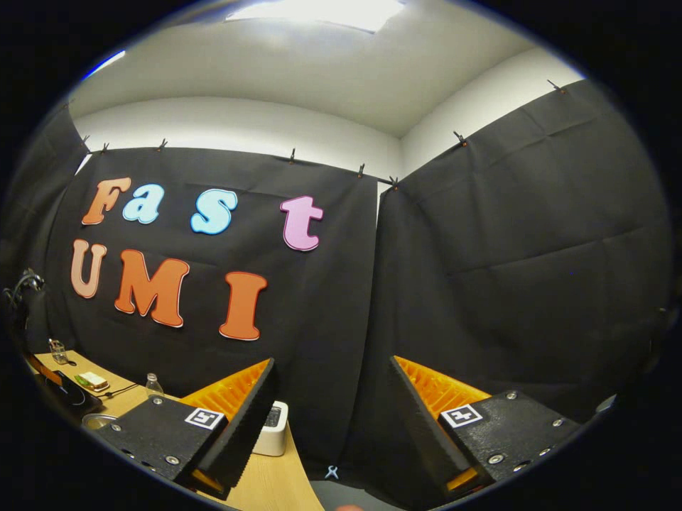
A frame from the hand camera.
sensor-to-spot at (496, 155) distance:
61.0 cm
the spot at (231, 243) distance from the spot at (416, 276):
72.7 cm
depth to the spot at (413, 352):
70.5 cm
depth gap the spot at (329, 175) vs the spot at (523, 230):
62.7 cm
